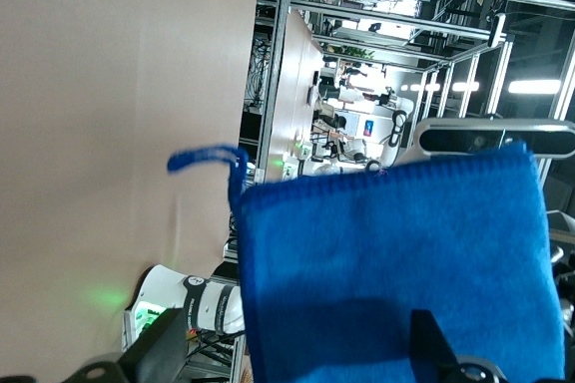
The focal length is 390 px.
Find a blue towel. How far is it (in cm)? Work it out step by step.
Pixel: (442, 236)
Edge pixels: (244, 306), (550, 270)
Apparent size = sqrt((550 - 244)**2 + (306 - 270)**2) = 308 px
Actual size ~ 12.4 cm
Depth = focal length * actual size / apparent size = 390 * 12.4 / 308 = 15.7 cm
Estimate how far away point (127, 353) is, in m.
0.118
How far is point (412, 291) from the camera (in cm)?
15.3
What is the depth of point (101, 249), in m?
0.714
